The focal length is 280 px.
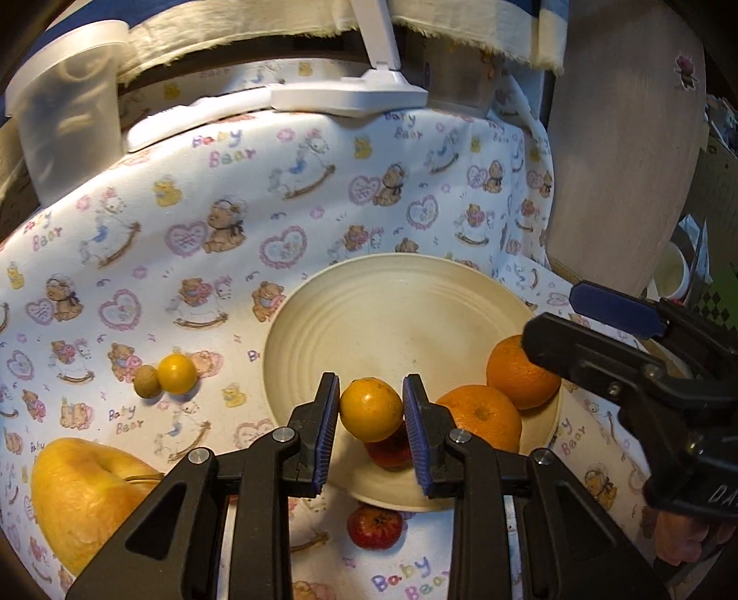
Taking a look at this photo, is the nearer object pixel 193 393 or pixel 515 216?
pixel 193 393

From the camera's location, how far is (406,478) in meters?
0.13

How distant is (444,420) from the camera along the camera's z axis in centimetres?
8.7

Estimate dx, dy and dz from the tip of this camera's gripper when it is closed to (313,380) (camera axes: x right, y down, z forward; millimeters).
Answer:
(-34, 10, 42)

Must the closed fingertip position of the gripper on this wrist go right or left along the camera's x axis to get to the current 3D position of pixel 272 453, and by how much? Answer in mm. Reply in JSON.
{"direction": "left", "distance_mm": 26}

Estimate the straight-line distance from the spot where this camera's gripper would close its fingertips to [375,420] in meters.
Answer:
0.03

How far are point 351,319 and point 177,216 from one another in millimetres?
140

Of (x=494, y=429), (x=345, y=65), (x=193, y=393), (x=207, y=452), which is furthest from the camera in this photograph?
(x=345, y=65)

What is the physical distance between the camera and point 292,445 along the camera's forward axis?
73mm

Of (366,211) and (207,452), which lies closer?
(207,452)

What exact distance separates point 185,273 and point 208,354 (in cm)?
6.3

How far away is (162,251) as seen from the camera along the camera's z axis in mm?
140

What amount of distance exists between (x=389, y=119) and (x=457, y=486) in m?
0.21

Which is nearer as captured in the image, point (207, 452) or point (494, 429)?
point (207, 452)

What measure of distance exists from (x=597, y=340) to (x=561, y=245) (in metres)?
0.32

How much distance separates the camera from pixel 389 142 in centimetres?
18.5

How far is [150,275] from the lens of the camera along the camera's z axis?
143mm

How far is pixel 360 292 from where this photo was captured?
0.725ft

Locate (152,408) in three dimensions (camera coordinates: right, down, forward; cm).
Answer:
(-15.2, 7.1, 14.9)

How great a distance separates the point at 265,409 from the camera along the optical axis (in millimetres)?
161

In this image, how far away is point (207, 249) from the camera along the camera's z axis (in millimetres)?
160

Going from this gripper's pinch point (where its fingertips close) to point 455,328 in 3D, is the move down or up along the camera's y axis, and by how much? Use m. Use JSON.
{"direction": "up", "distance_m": 0.020}

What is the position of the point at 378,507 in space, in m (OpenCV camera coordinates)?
(0.005, 0.092, 0.108)

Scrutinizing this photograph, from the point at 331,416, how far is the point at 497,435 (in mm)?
76

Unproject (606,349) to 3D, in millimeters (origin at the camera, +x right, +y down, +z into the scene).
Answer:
(71, 12, 61)

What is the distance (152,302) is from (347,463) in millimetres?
162

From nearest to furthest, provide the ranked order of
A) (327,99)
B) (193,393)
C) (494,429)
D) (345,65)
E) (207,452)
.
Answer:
(207,452), (494,429), (327,99), (193,393), (345,65)
